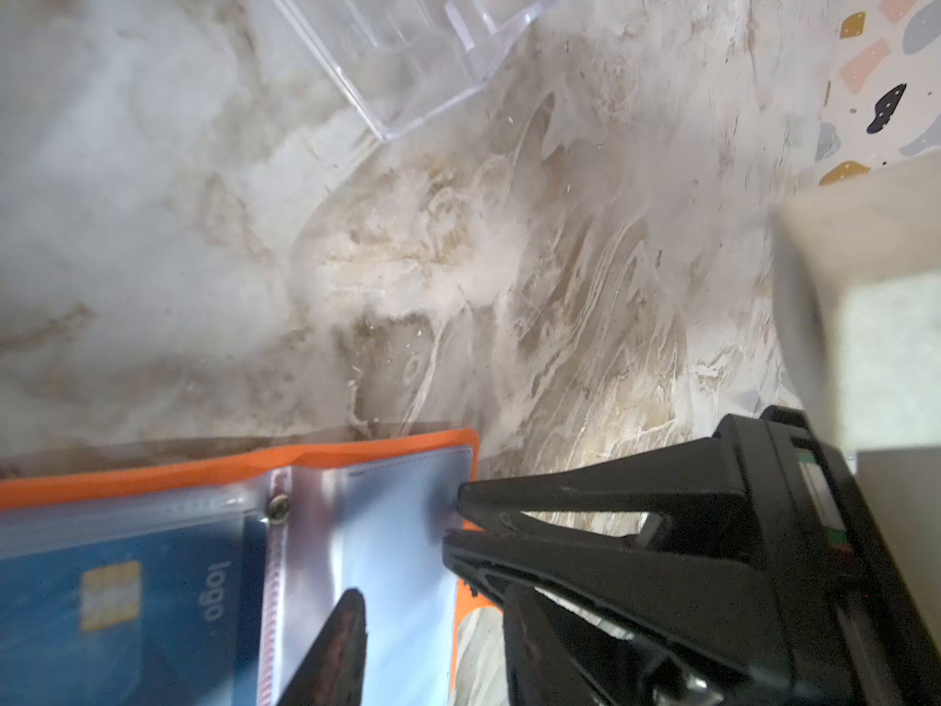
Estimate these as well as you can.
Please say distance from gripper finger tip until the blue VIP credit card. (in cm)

6.4 cm.

